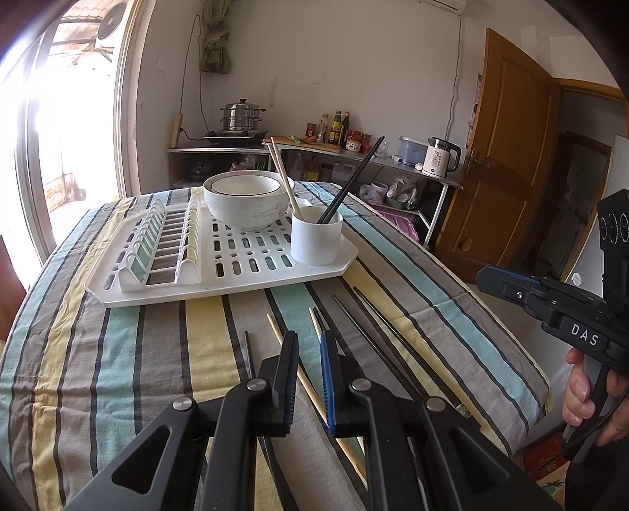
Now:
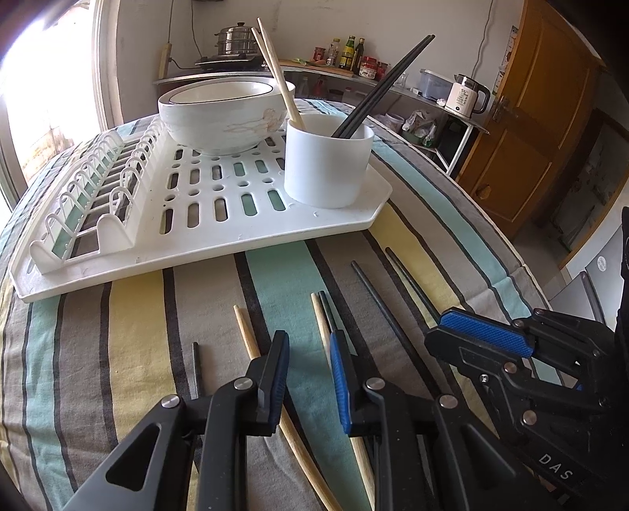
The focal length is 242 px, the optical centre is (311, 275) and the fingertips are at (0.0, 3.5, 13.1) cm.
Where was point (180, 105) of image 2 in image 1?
[221, 195]
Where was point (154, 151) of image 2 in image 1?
[198, 223]
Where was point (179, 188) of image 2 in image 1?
[223, 251]
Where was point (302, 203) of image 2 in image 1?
[302, 263]
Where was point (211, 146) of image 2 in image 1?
[241, 224]
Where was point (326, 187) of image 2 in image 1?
[315, 253]
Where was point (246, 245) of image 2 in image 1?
[270, 284]
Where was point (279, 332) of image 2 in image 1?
[290, 332]
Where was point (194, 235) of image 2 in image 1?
[240, 278]
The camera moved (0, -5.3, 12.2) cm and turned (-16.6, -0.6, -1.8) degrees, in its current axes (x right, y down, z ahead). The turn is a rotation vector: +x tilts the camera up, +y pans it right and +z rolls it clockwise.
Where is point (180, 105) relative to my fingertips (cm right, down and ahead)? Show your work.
Same point in image 1: (221, 195)
Lens distortion: too large to triangulate
Estimated depth: about 15.2 cm
Right of the camera: about -11.7 cm
Down from the camera: about -15.2 cm
From the fingertips = (right, down, depth) - fingertips = (-11.7, -15.2, 15.2) - (0.0, 3.5, 13.1) = (-11.7, -18.7, 2.1) cm
Would closing now pinch that exact spot? no
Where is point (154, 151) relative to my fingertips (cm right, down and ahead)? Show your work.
Same point in image 1: (198, 223)
Lens distortion: too large to triangulate
Estimated depth: about 20.9 cm
Right of the camera: about -18.2 cm
Down from the camera: about -14.3 cm
From the fingertips = (right, down, depth) - fingertips = (-18.2, -14.3, 20.9) - (0.0, 3.5, 13.1) = (-18.2, -17.8, 7.8) cm
Would closing now pinch that exact spot? no
